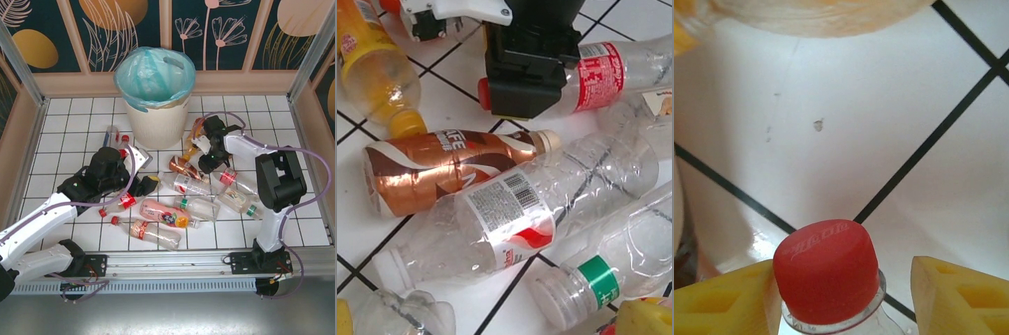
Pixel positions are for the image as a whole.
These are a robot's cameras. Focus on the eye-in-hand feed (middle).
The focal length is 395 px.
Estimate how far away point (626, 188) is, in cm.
30.5
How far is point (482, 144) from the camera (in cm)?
30.7
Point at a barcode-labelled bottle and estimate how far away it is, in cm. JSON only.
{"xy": [511, 219], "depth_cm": 26.3}
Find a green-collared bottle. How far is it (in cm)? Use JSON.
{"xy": [649, 243], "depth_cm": 26.8}
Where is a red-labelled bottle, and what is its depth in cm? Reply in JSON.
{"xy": [630, 70], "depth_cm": 36.4}
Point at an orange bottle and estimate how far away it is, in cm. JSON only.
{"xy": [361, 45], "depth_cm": 34.1}
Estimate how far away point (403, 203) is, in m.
0.281
